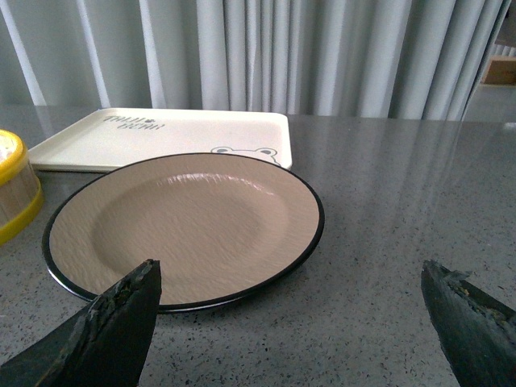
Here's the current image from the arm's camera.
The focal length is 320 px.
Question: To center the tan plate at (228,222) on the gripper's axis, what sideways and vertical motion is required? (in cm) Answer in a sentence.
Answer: Go 3.7 cm left and 10.5 cm down.

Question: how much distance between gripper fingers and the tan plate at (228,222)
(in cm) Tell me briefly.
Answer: Close to 21.0 cm.

